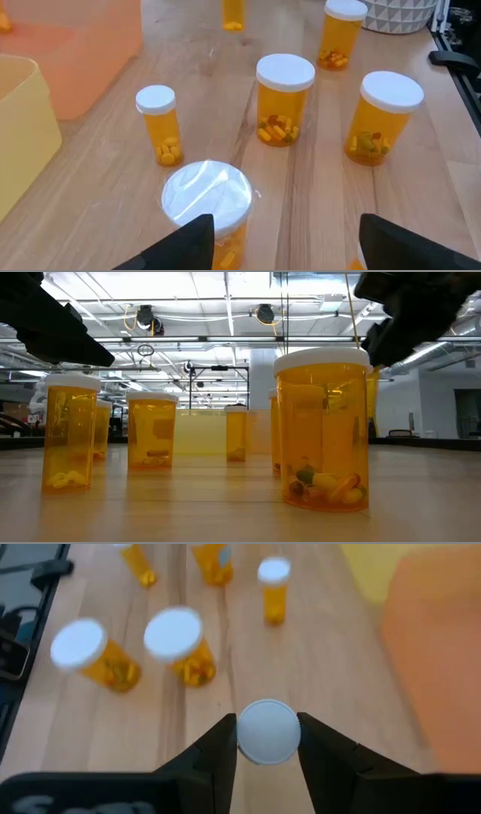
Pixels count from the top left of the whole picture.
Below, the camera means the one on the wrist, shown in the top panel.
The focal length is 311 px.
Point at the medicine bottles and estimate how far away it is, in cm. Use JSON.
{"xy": [285, 100], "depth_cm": 23.6}
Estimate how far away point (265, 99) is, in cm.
24.2
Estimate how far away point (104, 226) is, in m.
0.210
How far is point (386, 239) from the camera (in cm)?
8.7
